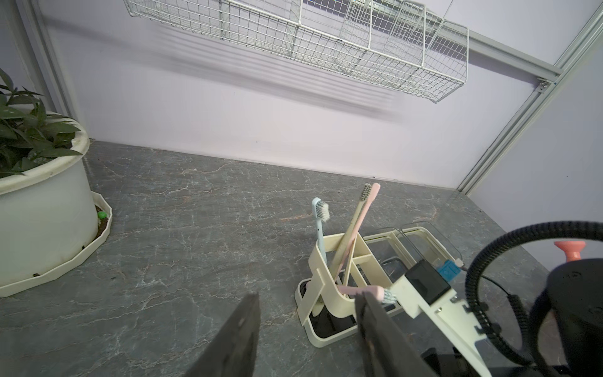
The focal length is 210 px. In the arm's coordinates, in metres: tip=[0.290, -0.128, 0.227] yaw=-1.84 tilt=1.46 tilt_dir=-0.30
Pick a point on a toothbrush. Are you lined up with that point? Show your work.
Toothbrush: at (338, 258)
Spot straight below the gripper: below the image
Error right in the image ≈ 0.073 m
Error up in the image ≈ 0.123 m
Image right, in the arm's axes = (cos(yaw), sin(yaw)) = (cos(-1.84), sin(-1.84)) = (-0.266, -0.964)
Image up, in the arm's axes = (-sin(yaw), cos(yaw)) = (0.964, -0.266)
Move = error right × image right + error up × image up = 0.073 × (-0.266, -0.964) + 0.123 × (0.964, -0.266) = (0.099, -0.103) m
New position = tip + move = (0.290, -0.128) + (0.099, -0.103) = (0.389, -0.231) m
Length of the move = √(0.099² + (-0.103)²) = 0.143 m
Lined up (within 0.02 m)? 0.143 ≥ 0.02, so no
